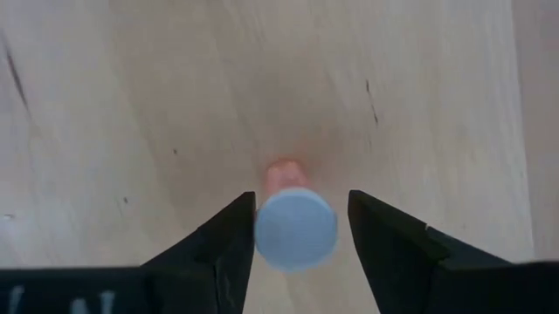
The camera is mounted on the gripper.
Is the spot at (417, 78) at a shallower depth than the small pinkish-orange bottle near (293, 221)? Answer in JSON. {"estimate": false}
Is the spot at (264, 204) at a shallower depth than the spot at (537, 98)? Answer in JSON. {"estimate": true}
From this vantage point, how far off is the spot at (490, 139) in mm? Answer in JSON. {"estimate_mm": 144}
What is the depth value of the spot at (34, 184) in mm? Answer in JSON. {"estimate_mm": 151}
